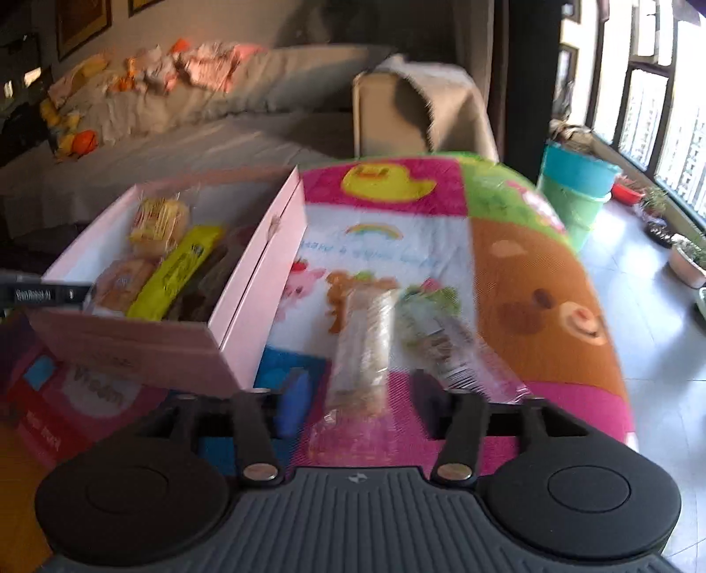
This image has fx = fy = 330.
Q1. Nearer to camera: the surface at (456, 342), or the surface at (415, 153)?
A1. the surface at (456, 342)

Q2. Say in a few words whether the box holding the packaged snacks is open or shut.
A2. Open at the top

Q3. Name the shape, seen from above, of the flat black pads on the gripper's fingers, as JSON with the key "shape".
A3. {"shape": "round"}

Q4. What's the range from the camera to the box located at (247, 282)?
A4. about 18.9 centimeters

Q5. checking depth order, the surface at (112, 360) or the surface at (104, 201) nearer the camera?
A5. the surface at (112, 360)

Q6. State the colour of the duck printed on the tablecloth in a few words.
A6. Yellow

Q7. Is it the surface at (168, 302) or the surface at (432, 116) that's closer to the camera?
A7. the surface at (168, 302)

